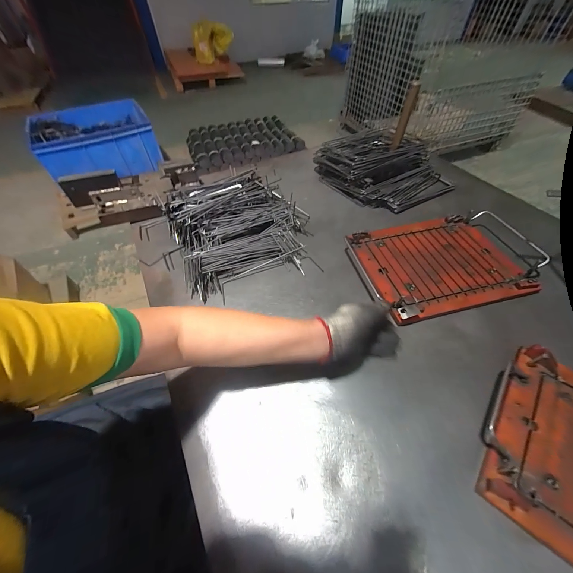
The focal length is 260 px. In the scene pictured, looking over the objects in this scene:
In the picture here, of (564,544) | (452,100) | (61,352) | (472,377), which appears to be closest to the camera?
(61,352)

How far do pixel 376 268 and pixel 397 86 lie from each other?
2.351m

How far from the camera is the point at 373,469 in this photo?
1.114 feet

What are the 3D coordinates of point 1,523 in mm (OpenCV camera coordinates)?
(-186, 154, 169)

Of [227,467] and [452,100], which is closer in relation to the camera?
[227,467]

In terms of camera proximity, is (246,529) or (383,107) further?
(383,107)

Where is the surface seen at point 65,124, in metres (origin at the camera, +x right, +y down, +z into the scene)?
(-1.542, -1.128, 1.811)

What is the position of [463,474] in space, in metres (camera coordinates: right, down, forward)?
(0.229, 0.242, 0.335)

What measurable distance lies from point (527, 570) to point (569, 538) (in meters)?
0.061

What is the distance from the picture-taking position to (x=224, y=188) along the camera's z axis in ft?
2.186

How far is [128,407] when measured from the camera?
0.458 m

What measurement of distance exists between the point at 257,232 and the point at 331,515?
50.7 cm

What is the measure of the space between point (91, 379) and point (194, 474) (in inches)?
8.05

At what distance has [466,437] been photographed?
14.25 inches

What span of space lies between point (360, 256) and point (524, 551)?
1.522 feet

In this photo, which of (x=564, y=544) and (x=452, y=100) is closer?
(x=564, y=544)

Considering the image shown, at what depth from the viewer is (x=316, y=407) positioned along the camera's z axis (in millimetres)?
387

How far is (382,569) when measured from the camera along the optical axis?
28.5 centimetres

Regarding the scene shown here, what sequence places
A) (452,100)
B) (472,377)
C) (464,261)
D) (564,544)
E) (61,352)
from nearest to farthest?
(61,352), (564,544), (472,377), (464,261), (452,100)

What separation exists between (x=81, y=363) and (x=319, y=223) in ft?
1.846

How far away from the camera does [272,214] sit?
2.023ft

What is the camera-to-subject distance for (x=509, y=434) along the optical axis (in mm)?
354

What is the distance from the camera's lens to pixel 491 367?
1.435ft
